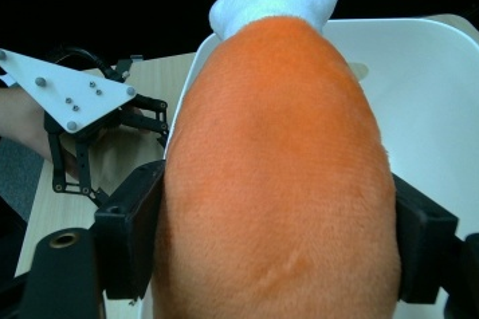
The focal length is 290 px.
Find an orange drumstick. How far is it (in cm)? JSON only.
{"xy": [275, 172], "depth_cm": 6.5}
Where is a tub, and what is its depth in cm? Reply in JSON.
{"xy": [442, 111], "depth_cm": 22.3}
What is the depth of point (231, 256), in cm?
6.2
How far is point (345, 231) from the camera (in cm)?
6.2
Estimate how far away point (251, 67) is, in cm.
7.5
